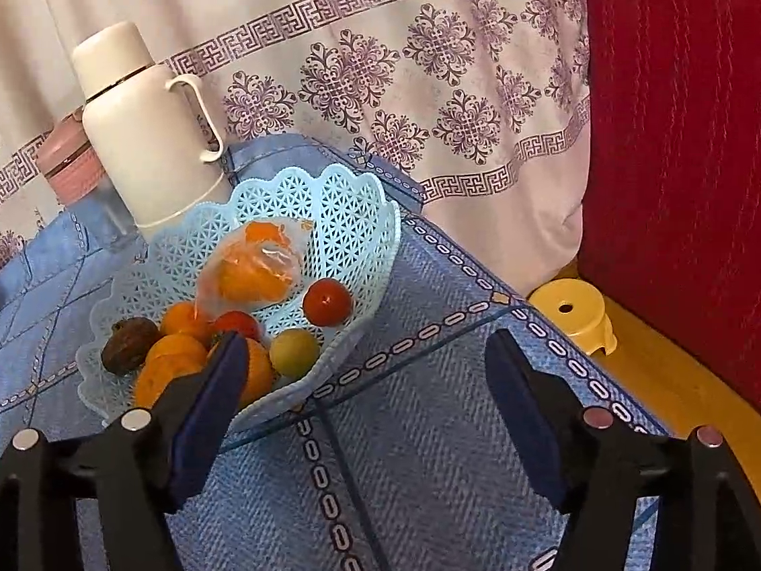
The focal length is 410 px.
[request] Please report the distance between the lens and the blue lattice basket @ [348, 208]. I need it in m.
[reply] 0.271m
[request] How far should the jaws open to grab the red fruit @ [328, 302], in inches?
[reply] 1.1in
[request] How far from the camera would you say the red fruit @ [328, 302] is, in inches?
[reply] 8.8in
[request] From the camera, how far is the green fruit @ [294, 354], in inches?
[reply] 7.8in
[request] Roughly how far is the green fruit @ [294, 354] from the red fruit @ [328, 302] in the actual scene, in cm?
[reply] 3.7cm
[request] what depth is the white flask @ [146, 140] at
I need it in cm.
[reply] 37.7cm
